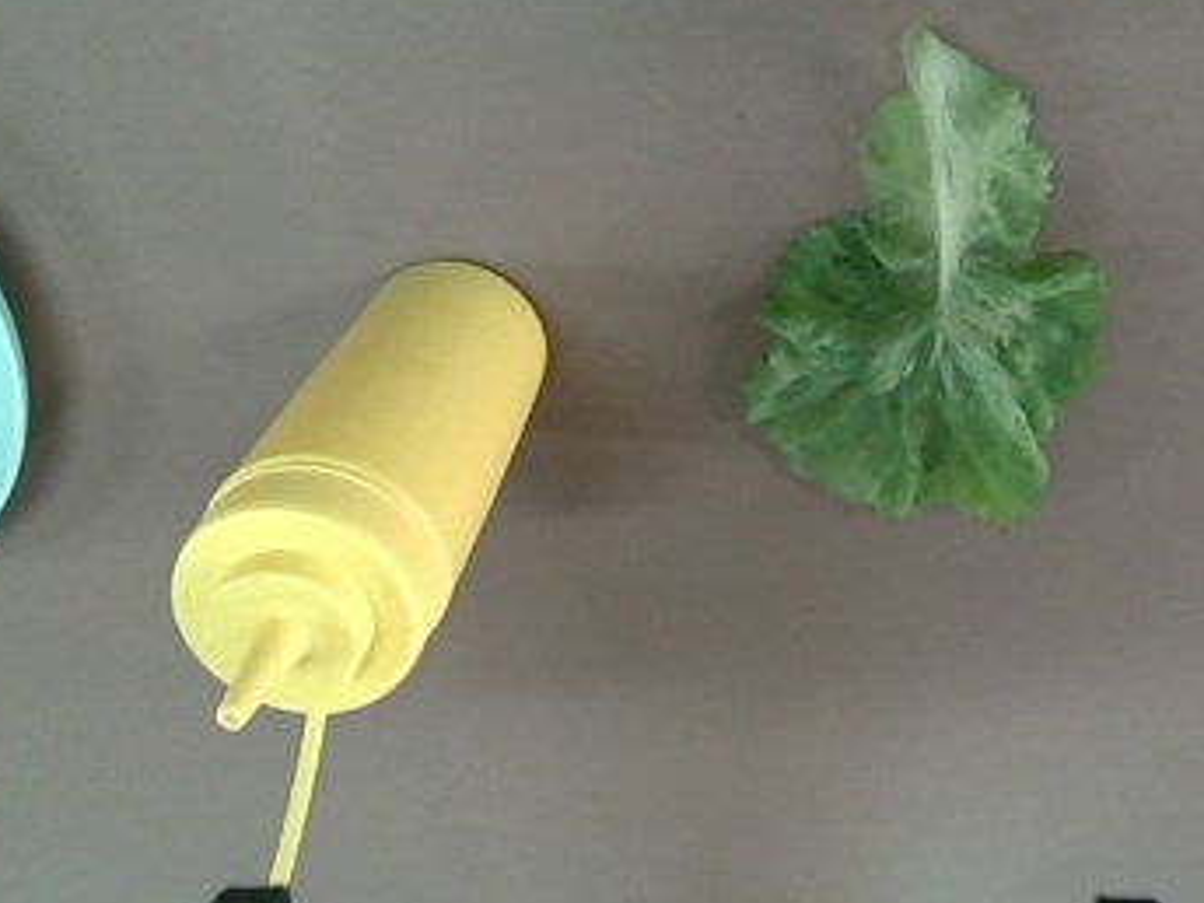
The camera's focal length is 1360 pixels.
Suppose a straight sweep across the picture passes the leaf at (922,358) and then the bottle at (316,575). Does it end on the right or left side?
left
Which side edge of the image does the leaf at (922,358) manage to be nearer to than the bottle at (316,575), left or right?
right
